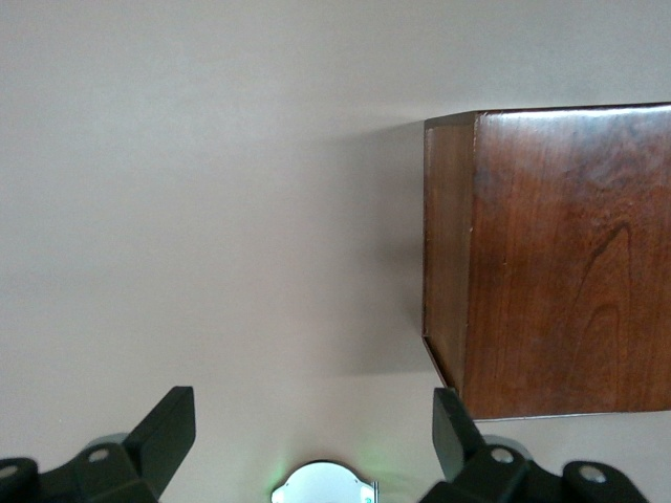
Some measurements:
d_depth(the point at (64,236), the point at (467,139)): 0.209 meters
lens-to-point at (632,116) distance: 0.381 meters
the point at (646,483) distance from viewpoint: 0.775 meters
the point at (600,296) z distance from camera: 0.432 meters
